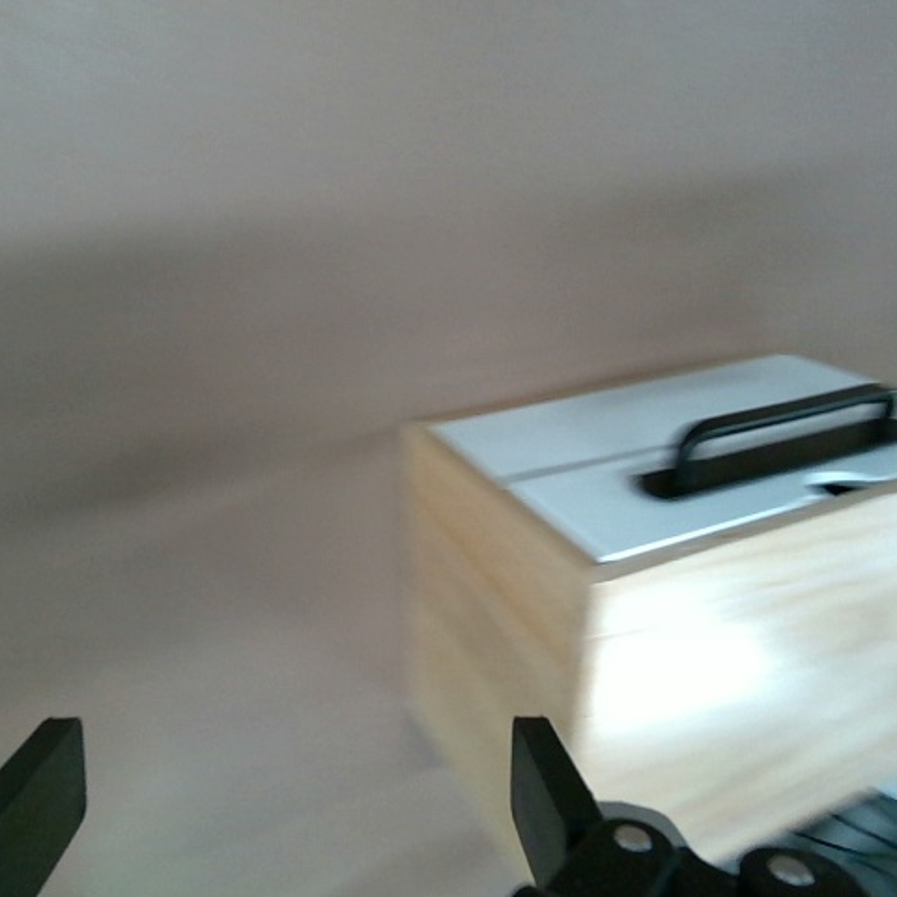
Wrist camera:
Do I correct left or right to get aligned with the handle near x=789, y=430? For the handle near x=789, y=430, it's right.
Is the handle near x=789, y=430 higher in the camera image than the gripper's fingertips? Yes.
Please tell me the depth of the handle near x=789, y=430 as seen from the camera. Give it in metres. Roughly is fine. It's about 0.41 meters away.
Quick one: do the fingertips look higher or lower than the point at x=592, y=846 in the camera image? In the camera image, the fingertips appear higher than the point at x=592, y=846.
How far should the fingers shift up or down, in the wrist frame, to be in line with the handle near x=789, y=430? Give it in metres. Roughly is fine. Go 0.06 meters up.
